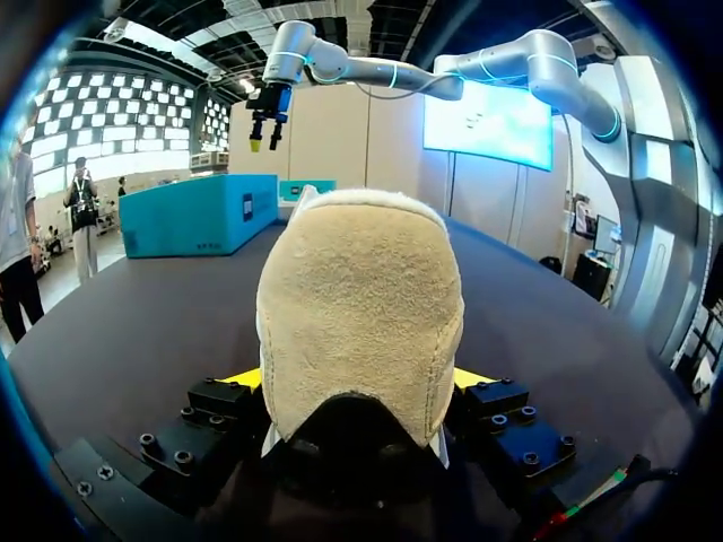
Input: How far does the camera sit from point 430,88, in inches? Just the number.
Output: 21.4
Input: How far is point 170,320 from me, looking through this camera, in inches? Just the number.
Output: 7.4
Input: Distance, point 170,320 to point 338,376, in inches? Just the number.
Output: 9.0
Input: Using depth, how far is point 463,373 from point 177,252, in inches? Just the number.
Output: 18.7
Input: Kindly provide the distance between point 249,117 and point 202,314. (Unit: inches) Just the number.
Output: 105.7
